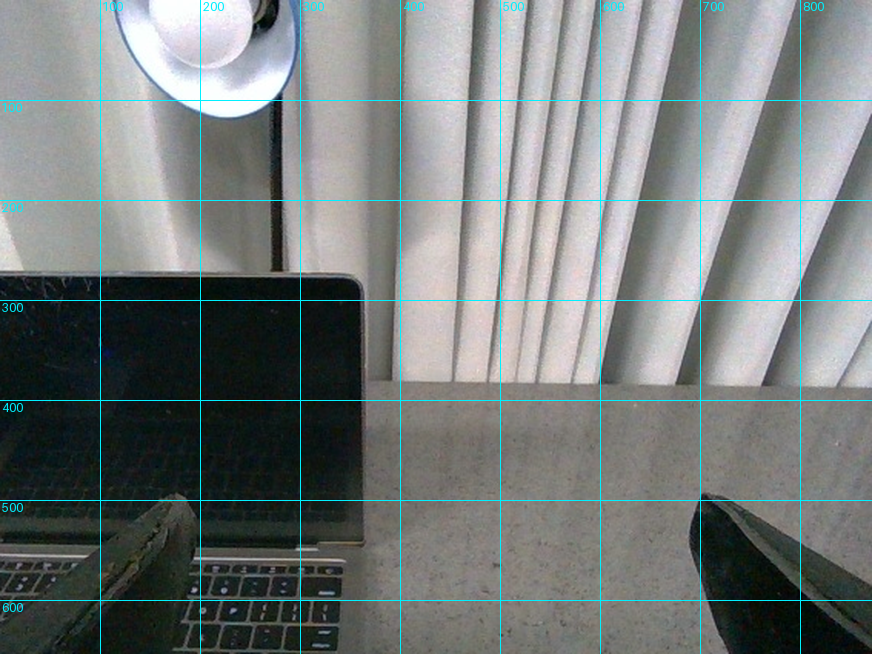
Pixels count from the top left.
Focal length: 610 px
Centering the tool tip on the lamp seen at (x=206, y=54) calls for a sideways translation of 0.112m to the left.
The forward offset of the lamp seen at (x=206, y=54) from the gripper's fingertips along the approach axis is 0.330m.
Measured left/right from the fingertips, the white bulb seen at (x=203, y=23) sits 0.111m to the left.
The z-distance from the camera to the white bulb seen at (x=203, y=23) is 0.351m.
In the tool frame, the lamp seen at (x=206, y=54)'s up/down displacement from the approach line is 0.055m up.
